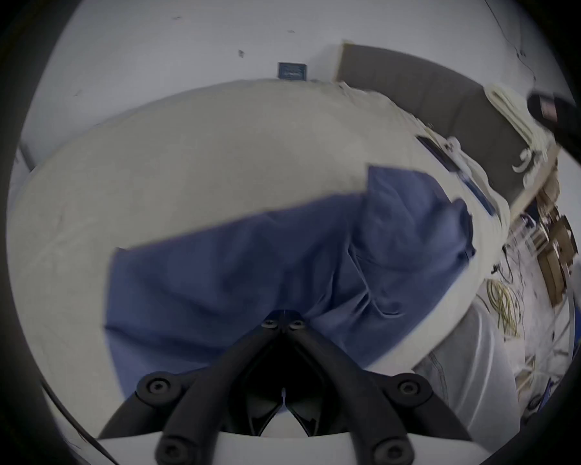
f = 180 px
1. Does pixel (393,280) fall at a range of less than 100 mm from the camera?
Nope.
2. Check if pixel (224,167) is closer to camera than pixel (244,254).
Nope.
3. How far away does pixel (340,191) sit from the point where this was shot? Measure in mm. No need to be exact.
Roughly 237 mm.
